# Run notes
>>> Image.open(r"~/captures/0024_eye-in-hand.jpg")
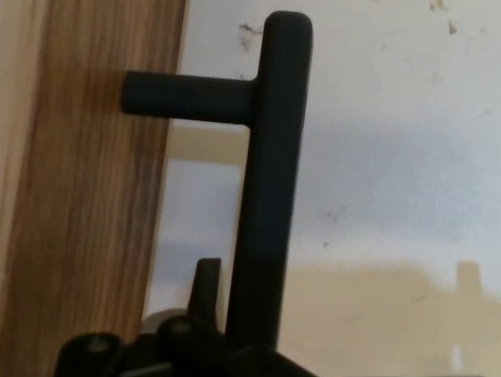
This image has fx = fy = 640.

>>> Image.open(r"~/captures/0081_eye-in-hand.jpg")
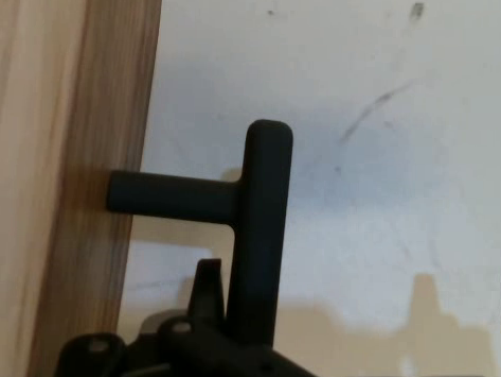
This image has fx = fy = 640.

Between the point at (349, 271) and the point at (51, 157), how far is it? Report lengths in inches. Approx. 6.1 inches
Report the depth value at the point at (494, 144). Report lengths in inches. Approx. 10.6 inches
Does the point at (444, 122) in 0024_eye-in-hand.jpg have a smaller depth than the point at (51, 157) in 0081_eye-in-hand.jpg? No
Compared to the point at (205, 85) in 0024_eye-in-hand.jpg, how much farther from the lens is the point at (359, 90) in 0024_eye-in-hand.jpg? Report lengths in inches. Approx. 2.4 inches
